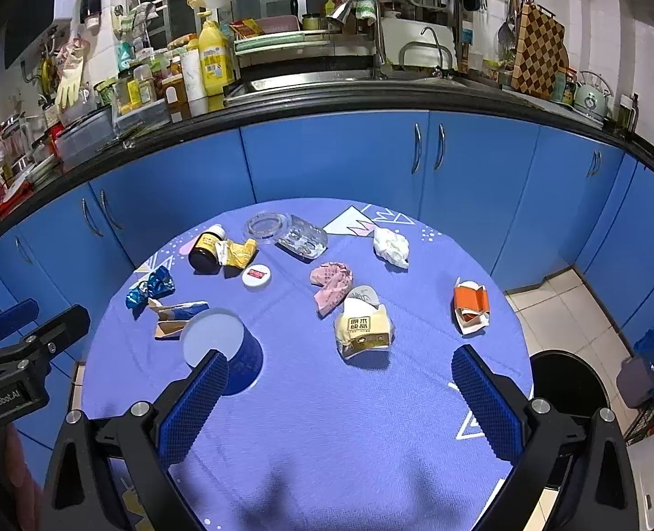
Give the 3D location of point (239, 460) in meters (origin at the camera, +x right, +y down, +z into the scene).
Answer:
(-0.083, 0.178, 0.200)

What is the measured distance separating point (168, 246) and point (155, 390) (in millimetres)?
269

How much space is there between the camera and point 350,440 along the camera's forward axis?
212mm

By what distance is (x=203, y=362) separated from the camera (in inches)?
3.81

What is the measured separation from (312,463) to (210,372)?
0.171 meters

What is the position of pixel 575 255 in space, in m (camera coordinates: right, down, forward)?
(1.252, -0.060, 0.976)

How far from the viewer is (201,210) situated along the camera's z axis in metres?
0.545

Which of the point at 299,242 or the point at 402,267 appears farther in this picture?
the point at 299,242

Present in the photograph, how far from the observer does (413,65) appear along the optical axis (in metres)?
0.766

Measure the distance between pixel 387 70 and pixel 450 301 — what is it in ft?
2.565

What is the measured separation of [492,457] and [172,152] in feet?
2.163

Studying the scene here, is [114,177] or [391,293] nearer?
[391,293]

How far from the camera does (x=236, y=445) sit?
210mm

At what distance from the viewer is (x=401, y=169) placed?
1.839 feet

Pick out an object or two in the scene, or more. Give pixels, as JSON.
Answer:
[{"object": "black bin", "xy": [569, 383]}]

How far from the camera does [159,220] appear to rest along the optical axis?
0.535 meters

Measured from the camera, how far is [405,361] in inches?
10.47

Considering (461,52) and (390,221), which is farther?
(461,52)
